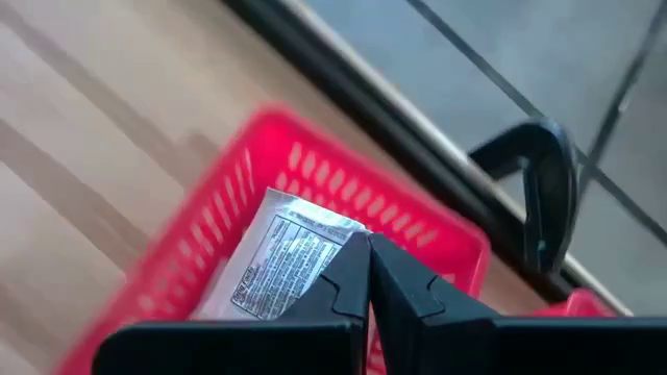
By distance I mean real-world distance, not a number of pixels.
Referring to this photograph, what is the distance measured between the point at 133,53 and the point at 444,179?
0.186m

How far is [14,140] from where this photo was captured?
0.150 metres

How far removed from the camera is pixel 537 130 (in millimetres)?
206

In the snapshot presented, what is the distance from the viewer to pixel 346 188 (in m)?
0.141

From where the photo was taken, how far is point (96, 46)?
0.173m

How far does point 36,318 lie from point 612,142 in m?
1.964

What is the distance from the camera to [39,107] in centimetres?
15.7

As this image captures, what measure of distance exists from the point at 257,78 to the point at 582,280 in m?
0.234

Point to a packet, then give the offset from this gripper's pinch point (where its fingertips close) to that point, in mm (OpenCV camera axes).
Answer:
(277, 265), offset (-32, 9, 12)

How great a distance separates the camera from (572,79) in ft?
5.224

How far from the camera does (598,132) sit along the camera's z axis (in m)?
1.521

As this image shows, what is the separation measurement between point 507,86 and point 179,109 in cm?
157.3

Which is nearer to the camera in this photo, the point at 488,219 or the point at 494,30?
the point at 488,219

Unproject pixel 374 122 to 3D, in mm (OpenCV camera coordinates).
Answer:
(22, -40, 202)

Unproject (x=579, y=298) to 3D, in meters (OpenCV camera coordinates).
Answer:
(0.109, 0.049, 0.149)

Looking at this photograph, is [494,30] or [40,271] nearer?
[40,271]

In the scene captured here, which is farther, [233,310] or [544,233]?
[544,233]

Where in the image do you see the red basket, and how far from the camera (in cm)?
(312, 178), 14.3 cm

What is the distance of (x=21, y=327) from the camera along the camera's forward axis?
13.3cm
